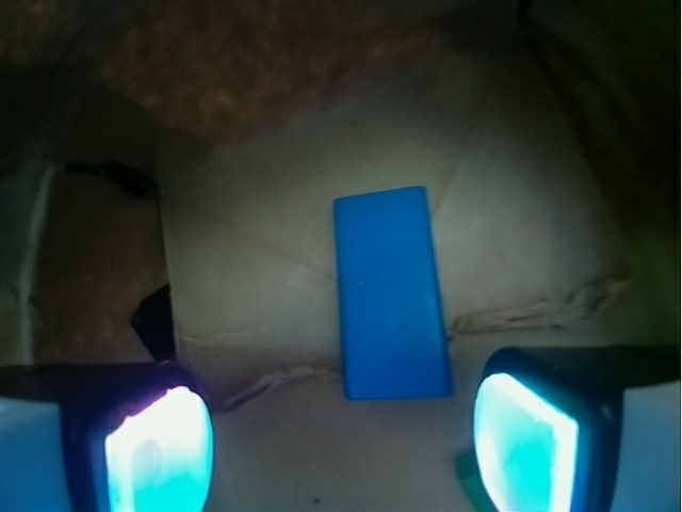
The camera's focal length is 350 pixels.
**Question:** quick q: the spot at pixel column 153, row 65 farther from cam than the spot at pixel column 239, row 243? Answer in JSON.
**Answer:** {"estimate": false}

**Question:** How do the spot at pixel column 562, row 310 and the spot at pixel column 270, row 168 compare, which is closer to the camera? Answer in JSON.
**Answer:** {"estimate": "spot at pixel column 562, row 310"}

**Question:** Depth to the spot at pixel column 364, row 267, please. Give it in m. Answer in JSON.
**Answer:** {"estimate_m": 0.109}

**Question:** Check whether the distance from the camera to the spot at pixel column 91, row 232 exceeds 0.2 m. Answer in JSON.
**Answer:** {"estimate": false}

